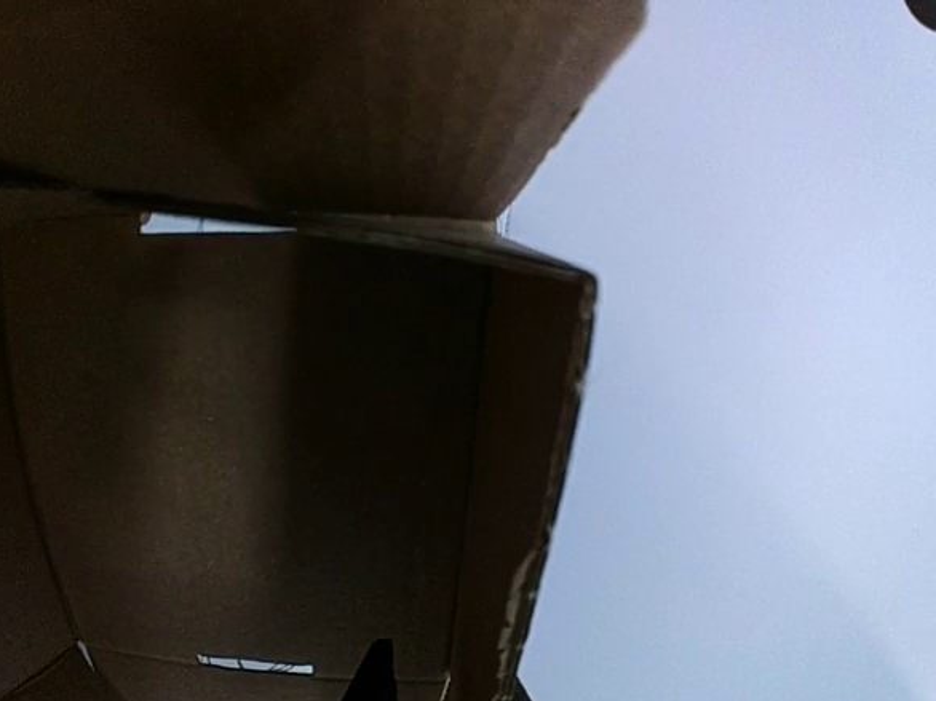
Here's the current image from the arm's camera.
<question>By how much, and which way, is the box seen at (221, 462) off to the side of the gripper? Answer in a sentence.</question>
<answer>The left/right gap between the gripper fingers and the box seen at (221, 462) measures 0.050 meters to the left.</answer>
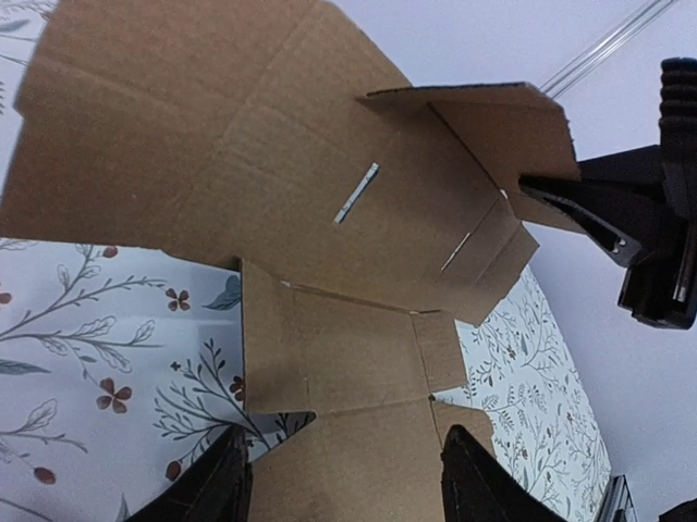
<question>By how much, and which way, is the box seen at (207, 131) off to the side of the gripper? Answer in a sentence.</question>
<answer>The left/right gap between the gripper fingers and the box seen at (207, 131) measures 0.041 meters to the left.</answer>
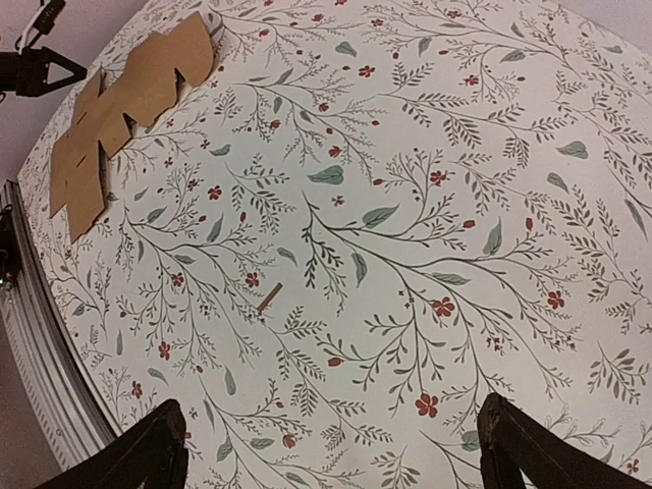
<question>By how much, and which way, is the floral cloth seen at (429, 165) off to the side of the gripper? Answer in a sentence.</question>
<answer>The left/right gap between the gripper fingers and the floral cloth seen at (429, 165) measures 0.087 meters to the right.</answer>
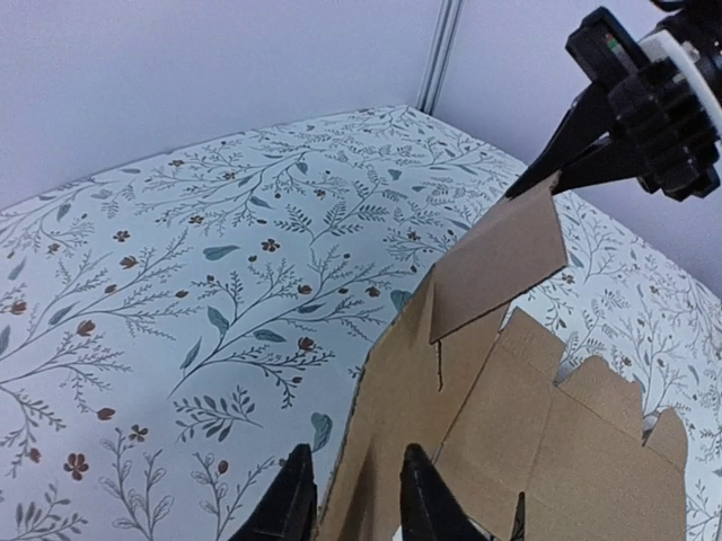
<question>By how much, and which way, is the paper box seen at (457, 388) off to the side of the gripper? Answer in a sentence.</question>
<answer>The left/right gap between the gripper fingers and the paper box seen at (457, 388) measures 0.058 meters to the right.</answer>
